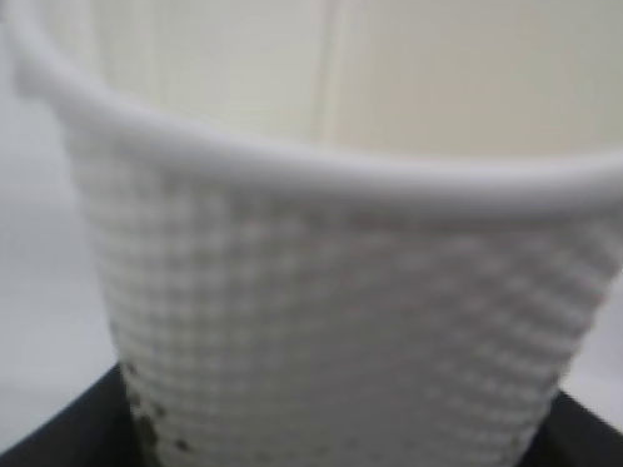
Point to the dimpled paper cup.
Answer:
(335, 307)

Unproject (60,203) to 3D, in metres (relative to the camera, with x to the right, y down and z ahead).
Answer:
(-0.124, -0.015, 0.306)

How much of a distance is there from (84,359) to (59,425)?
165mm

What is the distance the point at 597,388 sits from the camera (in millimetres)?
259

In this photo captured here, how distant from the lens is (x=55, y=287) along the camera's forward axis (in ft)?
0.84

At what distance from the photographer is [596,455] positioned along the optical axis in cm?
6.9

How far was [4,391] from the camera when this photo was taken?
8.26 inches

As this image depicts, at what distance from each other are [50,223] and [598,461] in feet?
0.90

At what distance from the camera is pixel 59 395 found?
0.21 m

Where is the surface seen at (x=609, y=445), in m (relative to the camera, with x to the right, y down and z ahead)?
(0.034, 0.024, 0.071)

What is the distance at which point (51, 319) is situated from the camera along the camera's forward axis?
241mm

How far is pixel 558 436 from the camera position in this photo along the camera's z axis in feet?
0.24

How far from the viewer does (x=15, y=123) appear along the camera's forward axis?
1.192 feet
